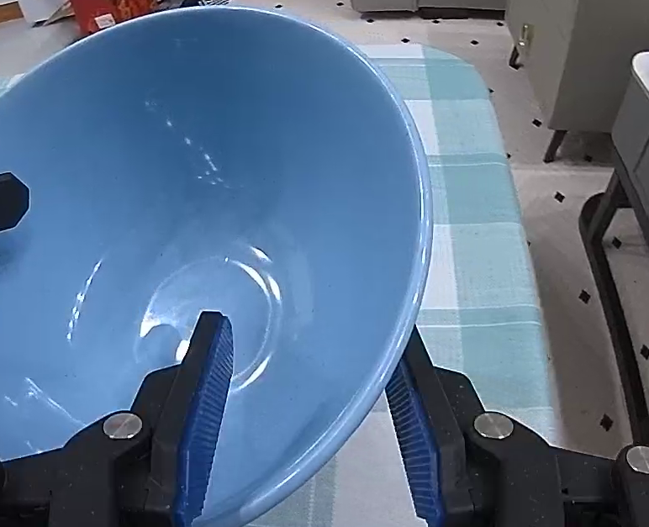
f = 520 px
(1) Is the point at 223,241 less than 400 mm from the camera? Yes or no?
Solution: yes
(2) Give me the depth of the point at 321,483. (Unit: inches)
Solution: 11 in
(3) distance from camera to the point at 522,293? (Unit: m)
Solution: 0.34 m
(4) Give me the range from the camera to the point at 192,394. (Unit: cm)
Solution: 9 cm
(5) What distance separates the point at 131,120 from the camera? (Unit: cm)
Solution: 17 cm
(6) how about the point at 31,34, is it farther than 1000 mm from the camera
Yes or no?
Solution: yes
